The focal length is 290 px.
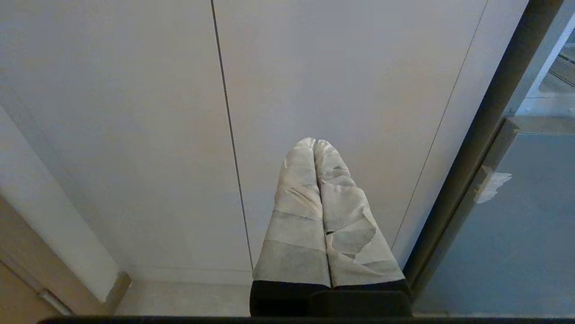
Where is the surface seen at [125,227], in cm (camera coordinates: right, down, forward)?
(-60.2, 22.9, 109.7)

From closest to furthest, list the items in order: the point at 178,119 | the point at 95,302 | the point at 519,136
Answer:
the point at 519,136 → the point at 178,119 → the point at 95,302

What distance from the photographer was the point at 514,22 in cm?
56.0

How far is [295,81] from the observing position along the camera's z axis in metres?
0.664

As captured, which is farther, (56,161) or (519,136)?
(56,161)

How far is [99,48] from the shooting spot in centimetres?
65.2

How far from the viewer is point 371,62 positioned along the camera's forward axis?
2.047ft

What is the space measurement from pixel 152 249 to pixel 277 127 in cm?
80.8

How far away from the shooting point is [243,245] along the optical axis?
111.1 cm

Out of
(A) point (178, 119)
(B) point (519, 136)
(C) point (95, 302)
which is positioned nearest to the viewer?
(B) point (519, 136)

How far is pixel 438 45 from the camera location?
1.947ft

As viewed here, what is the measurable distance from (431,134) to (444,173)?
6.12 inches

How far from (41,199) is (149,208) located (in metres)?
0.338

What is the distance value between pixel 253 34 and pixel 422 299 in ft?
3.212

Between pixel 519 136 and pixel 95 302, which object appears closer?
pixel 519 136

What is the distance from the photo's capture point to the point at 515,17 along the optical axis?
1.818ft

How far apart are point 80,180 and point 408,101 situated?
101.4cm

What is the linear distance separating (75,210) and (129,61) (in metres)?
0.697

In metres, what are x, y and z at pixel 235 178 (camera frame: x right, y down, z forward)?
(-0.149, 0.036, 0.880)

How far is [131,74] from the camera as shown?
2.255 feet

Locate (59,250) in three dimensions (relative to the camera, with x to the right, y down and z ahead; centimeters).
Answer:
(-80.9, 30.2, 104.4)

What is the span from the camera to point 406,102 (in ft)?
2.238

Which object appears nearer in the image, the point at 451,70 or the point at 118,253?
the point at 451,70
